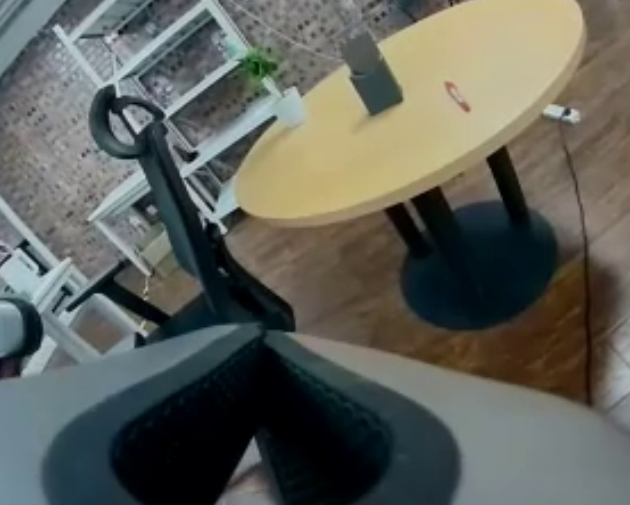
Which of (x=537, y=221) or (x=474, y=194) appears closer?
(x=537, y=221)

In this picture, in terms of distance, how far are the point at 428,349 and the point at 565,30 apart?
92.7cm

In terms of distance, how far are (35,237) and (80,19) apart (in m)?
2.400

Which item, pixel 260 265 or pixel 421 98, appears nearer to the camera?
pixel 421 98

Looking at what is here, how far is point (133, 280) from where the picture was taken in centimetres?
302.1

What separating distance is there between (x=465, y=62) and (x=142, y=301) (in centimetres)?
116.7

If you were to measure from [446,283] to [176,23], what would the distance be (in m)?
2.050

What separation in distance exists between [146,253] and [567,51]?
277.4 cm

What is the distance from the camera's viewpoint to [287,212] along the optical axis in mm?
636

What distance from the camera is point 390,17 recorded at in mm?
2320

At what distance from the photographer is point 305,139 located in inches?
33.68

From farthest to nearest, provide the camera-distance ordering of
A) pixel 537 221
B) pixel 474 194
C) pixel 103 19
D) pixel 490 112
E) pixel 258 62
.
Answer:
pixel 103 19 > pixel 474 194 > pixel 537 221 > pixel 258 62 > pixel 490 112

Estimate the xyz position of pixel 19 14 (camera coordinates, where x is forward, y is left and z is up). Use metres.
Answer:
(1.809, 2.550, 1.918)

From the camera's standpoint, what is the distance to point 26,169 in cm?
269.8

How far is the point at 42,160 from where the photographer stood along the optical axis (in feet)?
8.759

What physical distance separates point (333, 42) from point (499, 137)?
2.463 m

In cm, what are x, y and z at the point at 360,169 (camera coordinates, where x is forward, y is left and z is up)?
(58.6, -8.1, 14.1)

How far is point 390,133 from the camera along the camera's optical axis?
1.999ft

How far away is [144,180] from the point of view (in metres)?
2.351

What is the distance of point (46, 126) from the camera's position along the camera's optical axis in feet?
8.132

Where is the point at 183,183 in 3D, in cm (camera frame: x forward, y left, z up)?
(62.0, 25.4, 12.7)

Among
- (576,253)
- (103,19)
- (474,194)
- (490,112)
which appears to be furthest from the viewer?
(103,19)
